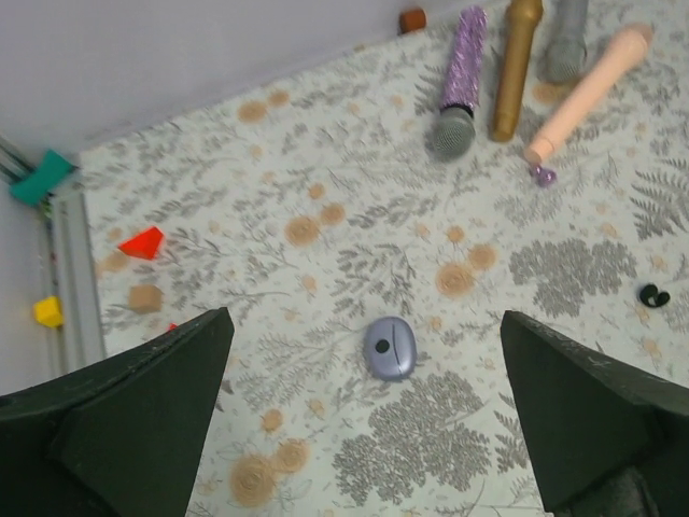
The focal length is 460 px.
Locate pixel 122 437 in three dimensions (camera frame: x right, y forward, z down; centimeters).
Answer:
(-4.1, 8.7, 3.3)

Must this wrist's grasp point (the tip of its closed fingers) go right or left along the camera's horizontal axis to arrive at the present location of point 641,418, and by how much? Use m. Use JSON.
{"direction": "right", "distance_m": 0.041}

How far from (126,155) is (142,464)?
616 millimetres

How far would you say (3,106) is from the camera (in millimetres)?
569

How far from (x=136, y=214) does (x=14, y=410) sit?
1.843 ft

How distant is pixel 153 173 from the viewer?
61.0cm

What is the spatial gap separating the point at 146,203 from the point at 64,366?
21.4 centimetres

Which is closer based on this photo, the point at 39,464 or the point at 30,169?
the point at 39,464

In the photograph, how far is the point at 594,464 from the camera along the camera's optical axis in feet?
0.277

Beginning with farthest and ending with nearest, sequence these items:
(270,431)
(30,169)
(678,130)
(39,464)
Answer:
(30,169) → (678,130) → (270,431) → (39,464)

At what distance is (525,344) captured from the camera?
12.2cm

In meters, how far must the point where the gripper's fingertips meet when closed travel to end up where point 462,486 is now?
0.331

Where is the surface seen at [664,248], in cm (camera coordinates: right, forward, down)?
(34.0, 47.0, -1.1)

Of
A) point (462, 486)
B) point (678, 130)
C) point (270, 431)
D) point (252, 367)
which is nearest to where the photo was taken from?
point (462, 486)

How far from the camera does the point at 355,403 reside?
0.450 m

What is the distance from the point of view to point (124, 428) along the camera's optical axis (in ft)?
0.287

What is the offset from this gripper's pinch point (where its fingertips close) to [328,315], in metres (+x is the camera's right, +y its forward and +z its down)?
(-0.022, 0.344, 0.040)

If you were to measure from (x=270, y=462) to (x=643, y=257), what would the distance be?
0.432 m

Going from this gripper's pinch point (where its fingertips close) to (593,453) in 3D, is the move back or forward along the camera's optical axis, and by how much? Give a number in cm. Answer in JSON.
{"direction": "back", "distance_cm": 6.5}

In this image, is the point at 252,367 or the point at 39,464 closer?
the point at 39,464

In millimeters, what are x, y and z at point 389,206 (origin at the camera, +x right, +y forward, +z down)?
(53, 539, -61)

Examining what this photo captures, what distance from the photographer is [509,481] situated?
0.401 m

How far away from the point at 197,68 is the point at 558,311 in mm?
529

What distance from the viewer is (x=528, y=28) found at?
584 millimetres

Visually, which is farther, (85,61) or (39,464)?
(85,61)

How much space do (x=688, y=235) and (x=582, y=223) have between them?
0.109 m

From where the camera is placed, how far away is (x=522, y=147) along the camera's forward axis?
0.548 m
